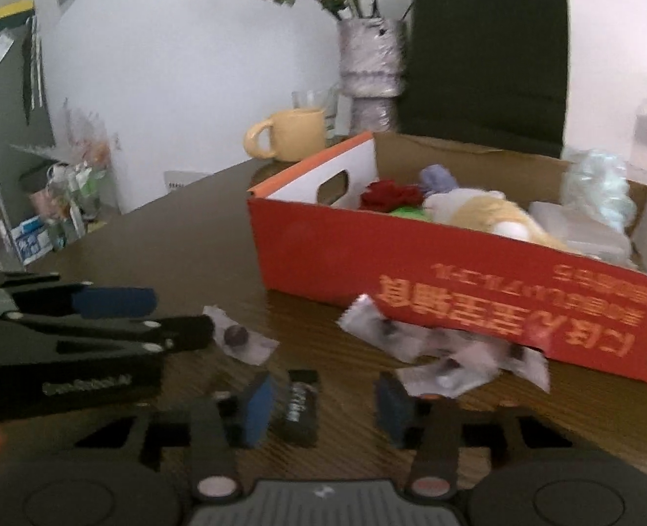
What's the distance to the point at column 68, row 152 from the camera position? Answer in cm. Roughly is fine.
154 cm
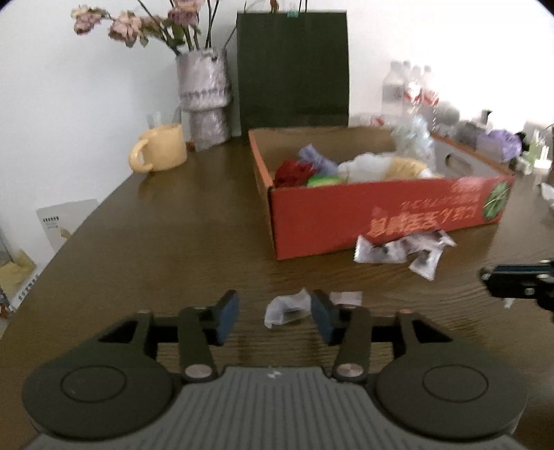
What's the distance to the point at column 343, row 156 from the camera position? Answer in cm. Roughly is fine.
42 cm
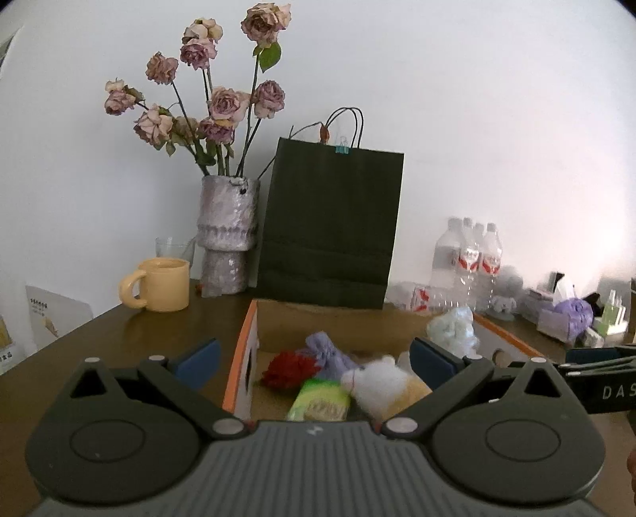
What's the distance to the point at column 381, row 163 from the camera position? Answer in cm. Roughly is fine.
54 cm
